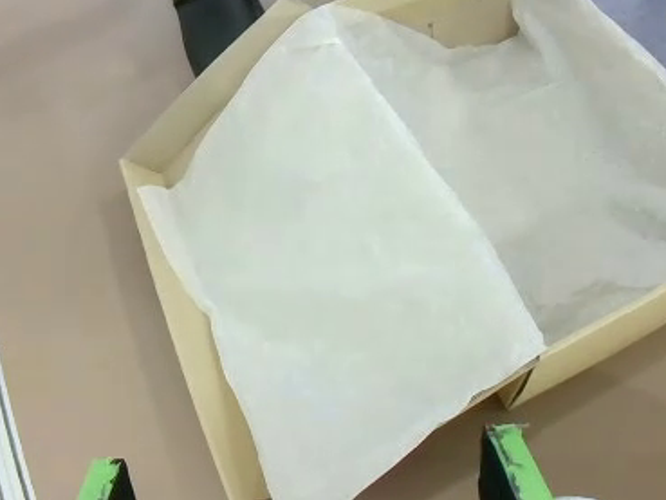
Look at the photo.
1. Tell which is farther away: the spot at 603,6 or the spot at 255,479. Answer in a sentence.
Measured from the camera, the farther of the spot at 603,6 and the spot at 255,479 is the spot at 603,6.
2. In this picture, how far from the camera is the spot at 381,51 (centimetres)? Answer in a sentence.
The spot at 381,51 has a depth from the camera of 51.1 cm.
3. what is distance between the spot at 592,190 and the spot at 255,479
[centimetres] Answer in a sentence.
The 3D distance between the spot at 592,190 and the spot at 255,479 comes to 33.9 cm.
4. How far is the spot at 603,6 away from the spot at 544,143 (centimetres)? Answer in a sentence.
Going straight from the spot at 603,6 to the spot at 544,143 covers 145.7 cm.
5. Work out how far the spot at 544,143 is from the camera's viewpoint. [centimetres] Answer in a sentence.
In this image, the depth of the spot at 544,143 is roughly 52.5 cm.
